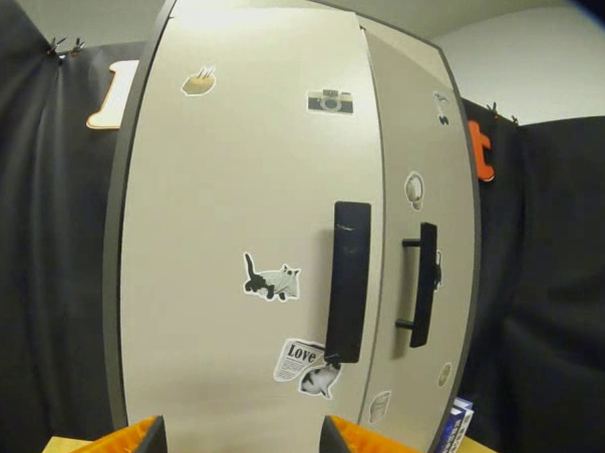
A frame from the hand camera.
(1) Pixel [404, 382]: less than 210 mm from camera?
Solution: No
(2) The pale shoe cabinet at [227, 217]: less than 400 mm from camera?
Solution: Yes
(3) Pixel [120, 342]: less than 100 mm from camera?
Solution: No
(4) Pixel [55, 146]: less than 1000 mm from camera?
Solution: Yes
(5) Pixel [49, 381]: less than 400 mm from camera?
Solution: No
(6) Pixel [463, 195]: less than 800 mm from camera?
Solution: Yes
